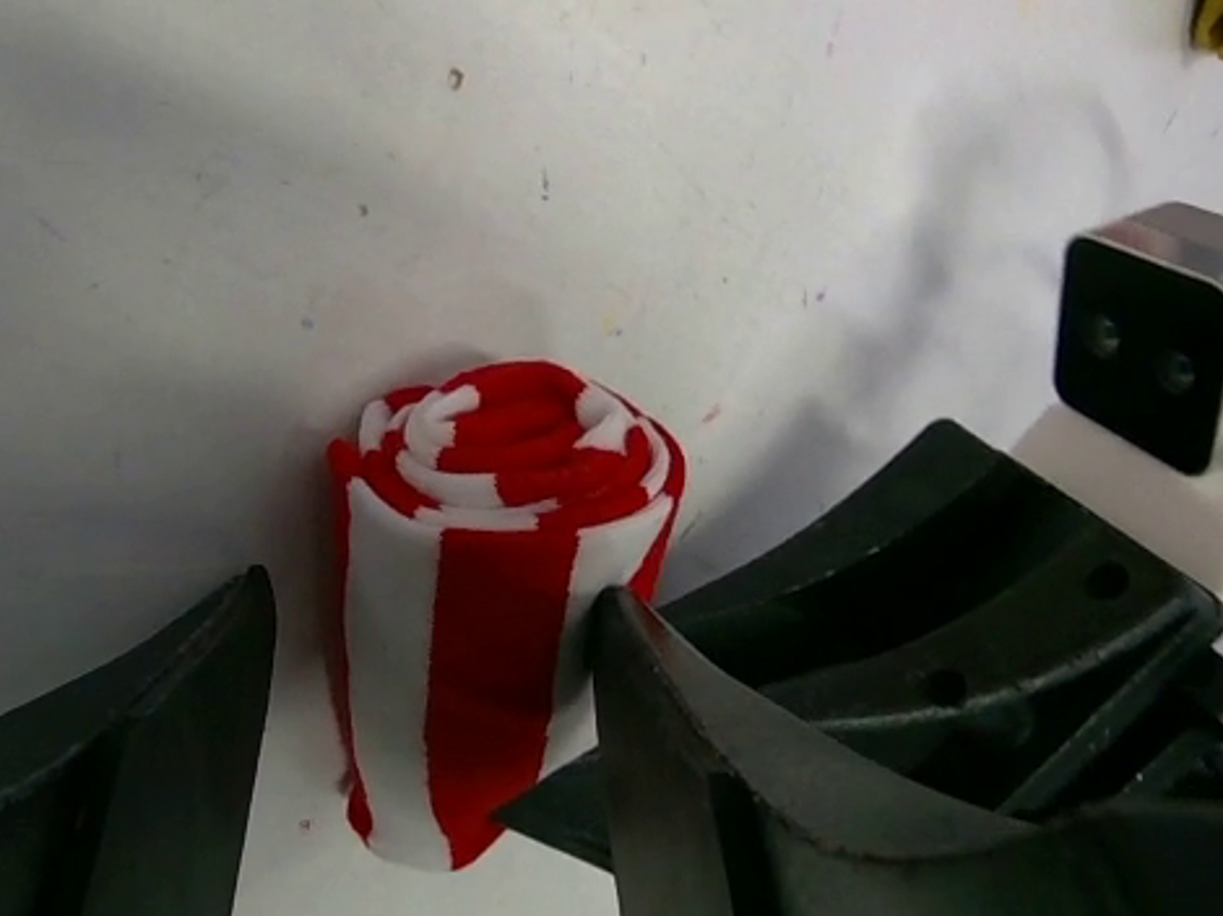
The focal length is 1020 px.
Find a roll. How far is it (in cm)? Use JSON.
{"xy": [490, 607], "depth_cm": 13.9}
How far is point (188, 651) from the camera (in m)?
0.11
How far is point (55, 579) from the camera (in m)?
0.13
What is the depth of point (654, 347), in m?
0.20
